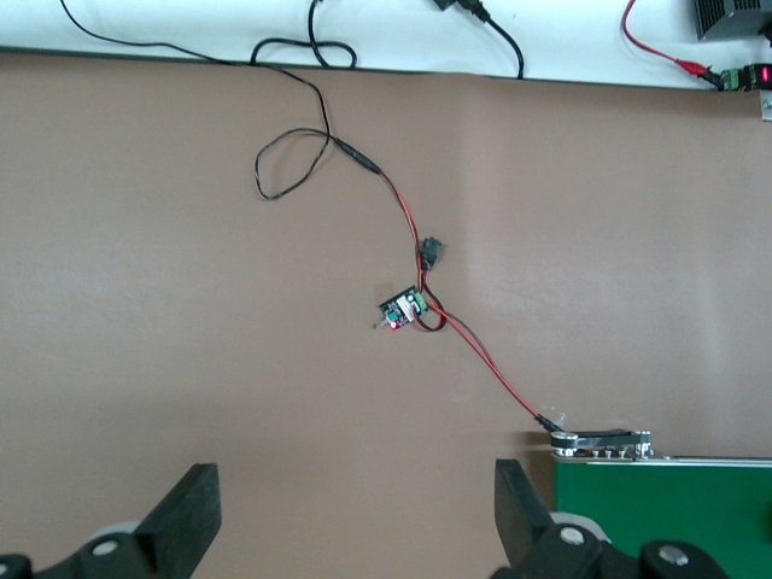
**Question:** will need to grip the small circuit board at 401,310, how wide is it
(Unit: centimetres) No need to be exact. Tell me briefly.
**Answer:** Approximately 4cm.

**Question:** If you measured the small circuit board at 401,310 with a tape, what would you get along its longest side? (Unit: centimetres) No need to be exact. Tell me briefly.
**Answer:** 6cm end to end.

